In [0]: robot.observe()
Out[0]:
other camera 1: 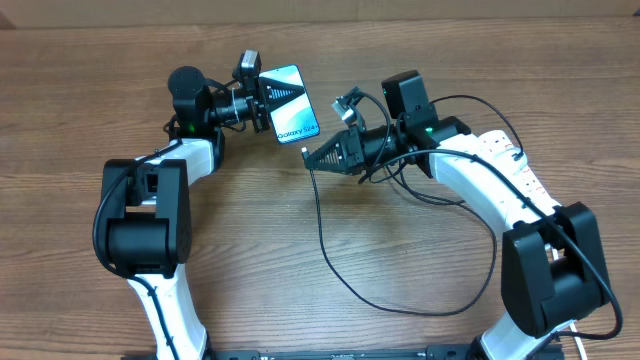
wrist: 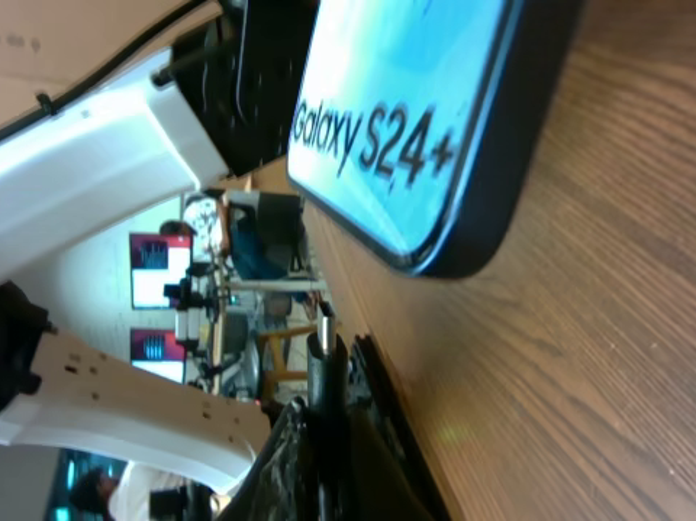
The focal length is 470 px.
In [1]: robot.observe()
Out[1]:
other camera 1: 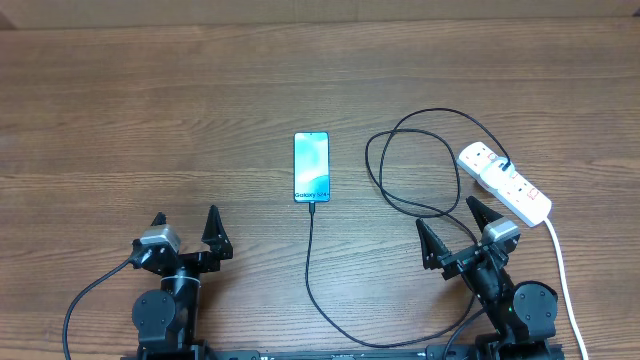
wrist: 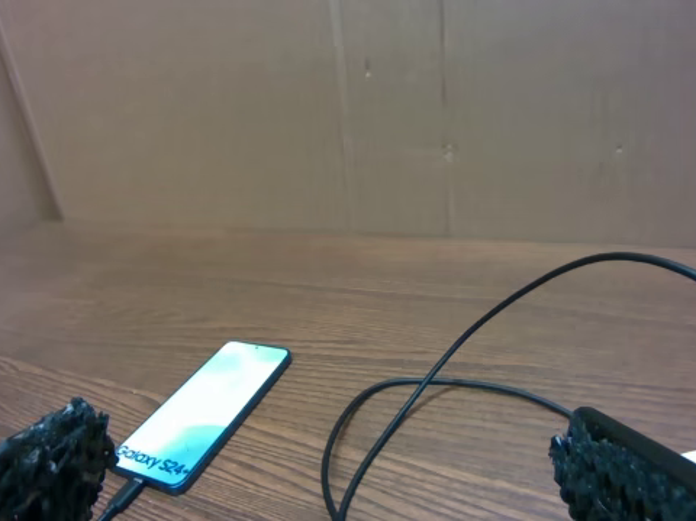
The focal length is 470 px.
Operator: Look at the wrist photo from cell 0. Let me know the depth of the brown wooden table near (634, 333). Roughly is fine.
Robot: 25 cm
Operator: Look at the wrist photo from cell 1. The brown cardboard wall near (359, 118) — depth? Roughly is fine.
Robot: 63 cm
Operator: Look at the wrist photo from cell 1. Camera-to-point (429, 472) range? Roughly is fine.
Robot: 31 cm
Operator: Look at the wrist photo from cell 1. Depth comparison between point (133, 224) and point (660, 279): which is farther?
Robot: point (133, 224)
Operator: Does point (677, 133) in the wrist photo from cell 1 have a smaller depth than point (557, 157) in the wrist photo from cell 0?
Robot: no
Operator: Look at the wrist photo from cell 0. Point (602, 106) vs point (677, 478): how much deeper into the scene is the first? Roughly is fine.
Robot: 5 cm
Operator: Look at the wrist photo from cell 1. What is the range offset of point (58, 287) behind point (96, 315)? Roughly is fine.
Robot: 10 cm
